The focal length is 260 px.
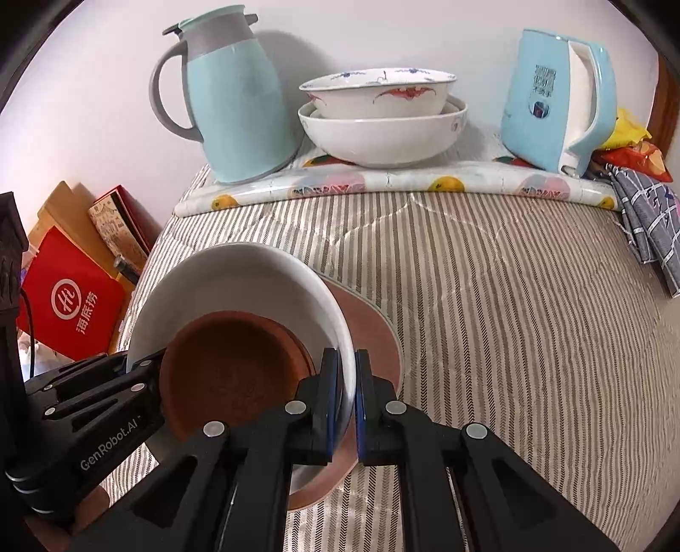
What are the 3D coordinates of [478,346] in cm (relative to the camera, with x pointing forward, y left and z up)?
(16.7, -9.5, -4.1)

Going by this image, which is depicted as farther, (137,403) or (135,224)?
(135,224)

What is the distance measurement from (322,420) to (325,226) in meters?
0.200

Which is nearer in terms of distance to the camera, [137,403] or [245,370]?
[137,403]

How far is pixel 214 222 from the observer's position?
0.278m

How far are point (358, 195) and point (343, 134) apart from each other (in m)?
0.069

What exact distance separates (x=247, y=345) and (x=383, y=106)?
221mm

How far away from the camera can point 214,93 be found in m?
0.201

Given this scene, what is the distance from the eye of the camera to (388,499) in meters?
0.124

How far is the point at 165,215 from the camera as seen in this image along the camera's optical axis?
0.514m

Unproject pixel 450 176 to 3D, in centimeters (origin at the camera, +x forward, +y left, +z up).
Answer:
(23.0, -10.5, 11.3)

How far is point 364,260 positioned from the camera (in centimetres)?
21.9

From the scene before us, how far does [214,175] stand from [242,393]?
0.315 meters

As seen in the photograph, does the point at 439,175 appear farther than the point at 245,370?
Yes

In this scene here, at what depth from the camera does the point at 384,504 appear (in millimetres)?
122

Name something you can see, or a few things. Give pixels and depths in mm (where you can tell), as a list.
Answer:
- red box (71, 297)
- blue electric kettle (556, 98)
- small brown bowl (229, 378): 114 mm
- checked cloth (649, 221)
- pink-brown plate (369, 323): 141 mm
- white bowl (237, 280): 139 mm

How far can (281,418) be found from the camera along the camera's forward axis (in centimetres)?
7.1

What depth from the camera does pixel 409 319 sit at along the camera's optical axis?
186 mm
